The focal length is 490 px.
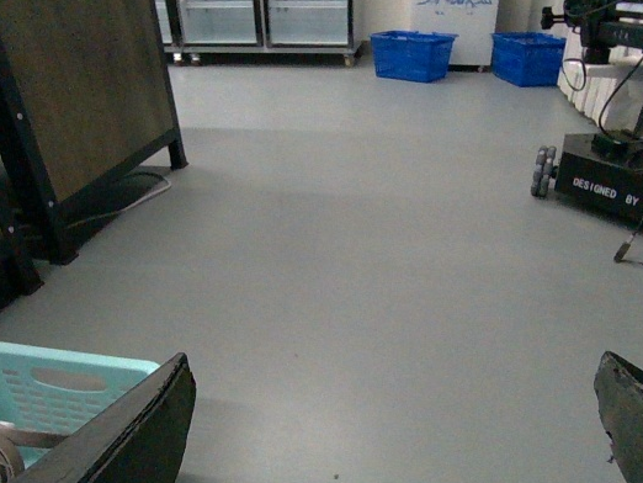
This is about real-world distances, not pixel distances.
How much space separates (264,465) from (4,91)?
89.1 centimetres

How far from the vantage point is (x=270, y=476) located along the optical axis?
68.7 centimetres

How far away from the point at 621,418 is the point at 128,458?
0.086 m

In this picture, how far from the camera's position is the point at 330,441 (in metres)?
0.730

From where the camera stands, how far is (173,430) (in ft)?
0.294

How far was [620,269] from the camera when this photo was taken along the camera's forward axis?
43.68 inches

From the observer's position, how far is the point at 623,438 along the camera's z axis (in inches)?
3.38

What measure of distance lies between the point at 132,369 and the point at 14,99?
733 mm

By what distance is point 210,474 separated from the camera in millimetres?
691

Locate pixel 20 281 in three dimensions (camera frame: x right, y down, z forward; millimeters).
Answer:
(-662, 89, 1098)

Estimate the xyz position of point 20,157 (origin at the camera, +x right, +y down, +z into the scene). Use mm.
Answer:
(-642, -180, 1072)

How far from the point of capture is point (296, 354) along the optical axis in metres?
0.909

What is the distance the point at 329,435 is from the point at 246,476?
13.4 centimetres

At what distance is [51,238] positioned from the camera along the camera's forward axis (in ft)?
3.841

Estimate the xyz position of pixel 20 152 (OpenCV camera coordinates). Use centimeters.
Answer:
(-63.9, -18.9, 106.7)

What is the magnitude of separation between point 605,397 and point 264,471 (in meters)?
0.686

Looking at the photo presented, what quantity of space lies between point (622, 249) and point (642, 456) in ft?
4.133

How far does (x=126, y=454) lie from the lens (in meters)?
0.076
